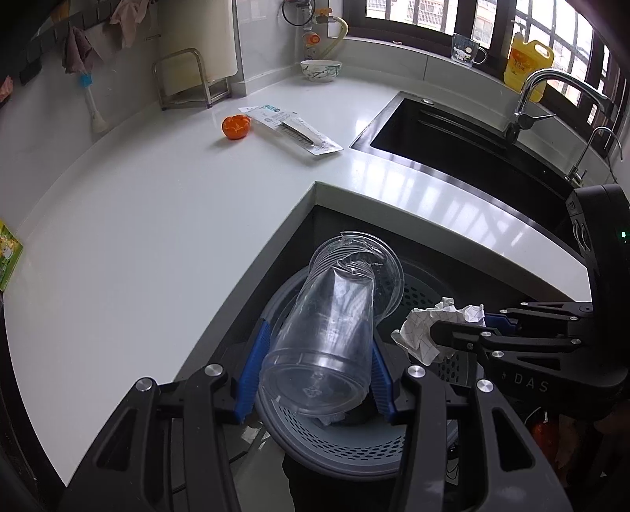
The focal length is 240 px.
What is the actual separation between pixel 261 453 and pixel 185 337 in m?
0.87

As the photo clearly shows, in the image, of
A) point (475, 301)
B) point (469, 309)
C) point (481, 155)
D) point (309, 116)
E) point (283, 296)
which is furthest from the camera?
point (481, 155)

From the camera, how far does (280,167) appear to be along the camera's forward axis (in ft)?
0.92

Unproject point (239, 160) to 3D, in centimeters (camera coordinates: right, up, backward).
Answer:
(-10.2, 14.1, -29.5)

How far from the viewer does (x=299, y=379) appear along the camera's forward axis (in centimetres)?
8.8

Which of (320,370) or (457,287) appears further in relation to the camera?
(457,287)

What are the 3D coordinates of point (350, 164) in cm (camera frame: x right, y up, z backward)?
(4.5, 12.8, -28.8)

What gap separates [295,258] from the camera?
1.000 feet

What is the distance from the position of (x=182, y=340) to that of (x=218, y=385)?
0.12 metres

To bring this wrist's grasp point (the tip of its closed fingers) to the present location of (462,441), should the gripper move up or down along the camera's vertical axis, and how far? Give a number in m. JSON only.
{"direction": "down", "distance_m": 0.025}

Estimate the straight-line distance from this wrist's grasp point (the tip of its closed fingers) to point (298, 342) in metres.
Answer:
0.04

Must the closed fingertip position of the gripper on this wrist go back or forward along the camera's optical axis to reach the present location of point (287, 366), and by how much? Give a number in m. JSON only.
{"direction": "back", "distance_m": 0.043}

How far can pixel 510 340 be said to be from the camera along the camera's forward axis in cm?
9.6

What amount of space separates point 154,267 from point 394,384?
22.8 cm

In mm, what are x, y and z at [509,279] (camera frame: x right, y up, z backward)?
(238, -19, -225)

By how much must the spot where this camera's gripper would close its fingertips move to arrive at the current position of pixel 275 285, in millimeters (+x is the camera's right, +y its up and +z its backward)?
(-46, 10, -148)

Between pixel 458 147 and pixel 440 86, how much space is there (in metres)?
0.21

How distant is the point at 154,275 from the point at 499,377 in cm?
27.1

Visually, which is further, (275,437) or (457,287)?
(457,287)

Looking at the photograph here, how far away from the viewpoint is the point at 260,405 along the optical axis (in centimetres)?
19.9

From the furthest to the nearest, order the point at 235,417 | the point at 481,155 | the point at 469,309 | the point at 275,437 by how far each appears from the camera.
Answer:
the point at 481,155 → the point at 275,437 → the point at 469,309 → the point at 235,417

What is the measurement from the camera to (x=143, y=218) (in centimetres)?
23.8

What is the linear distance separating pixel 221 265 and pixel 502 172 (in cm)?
72.3

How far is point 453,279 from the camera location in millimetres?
281

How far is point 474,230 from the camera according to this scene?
0.756 feet

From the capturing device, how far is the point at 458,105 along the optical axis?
1.651 feet

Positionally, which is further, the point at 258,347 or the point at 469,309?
the point at 469,309
